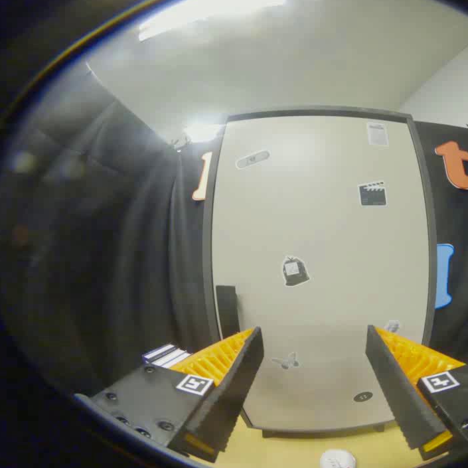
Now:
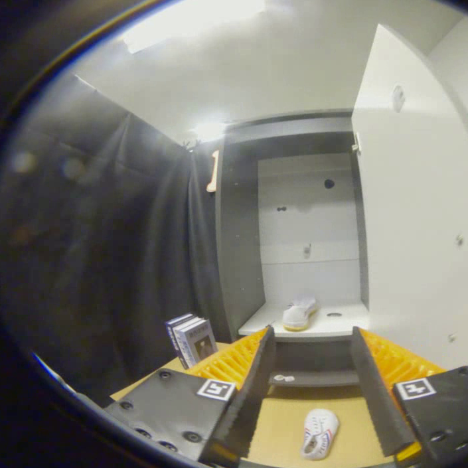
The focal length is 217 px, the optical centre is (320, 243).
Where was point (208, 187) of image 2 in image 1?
[195, 194]
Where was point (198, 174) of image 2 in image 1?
[184, 179]
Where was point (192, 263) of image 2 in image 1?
[171, 278]
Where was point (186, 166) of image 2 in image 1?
[171, 169]
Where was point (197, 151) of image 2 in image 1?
[185, 152]
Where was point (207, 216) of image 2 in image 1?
[191, 228]
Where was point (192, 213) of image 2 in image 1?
[174, 223]
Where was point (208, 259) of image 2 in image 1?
[188, 275]
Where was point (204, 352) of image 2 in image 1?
hidden
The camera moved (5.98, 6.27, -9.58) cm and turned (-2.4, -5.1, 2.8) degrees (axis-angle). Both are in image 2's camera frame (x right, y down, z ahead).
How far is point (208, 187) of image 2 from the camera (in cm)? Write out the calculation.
Match in image 1: (195, 194)
Lens distortion: too large to triangulate
Depth ~ 101.1 cm
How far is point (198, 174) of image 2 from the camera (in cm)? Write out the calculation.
Match in image 1: (184, 179)
Lens distortion: too large to triangulate
Depth ~ 102.9 cm
